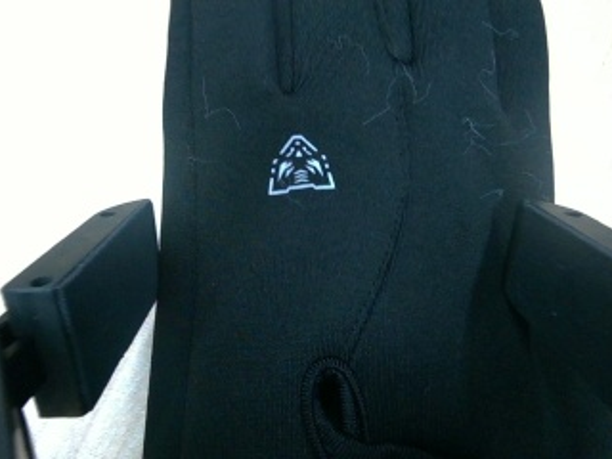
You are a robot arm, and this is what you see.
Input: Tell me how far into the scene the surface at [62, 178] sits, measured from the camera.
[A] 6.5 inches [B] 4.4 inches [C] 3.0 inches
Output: B
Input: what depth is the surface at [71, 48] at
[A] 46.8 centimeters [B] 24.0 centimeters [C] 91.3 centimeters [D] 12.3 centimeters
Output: D
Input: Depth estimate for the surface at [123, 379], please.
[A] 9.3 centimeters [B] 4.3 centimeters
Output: A
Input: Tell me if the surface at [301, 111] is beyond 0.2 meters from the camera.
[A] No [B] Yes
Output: A
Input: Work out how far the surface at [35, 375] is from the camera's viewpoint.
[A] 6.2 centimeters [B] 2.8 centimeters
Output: A
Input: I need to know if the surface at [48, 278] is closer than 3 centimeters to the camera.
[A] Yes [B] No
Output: B
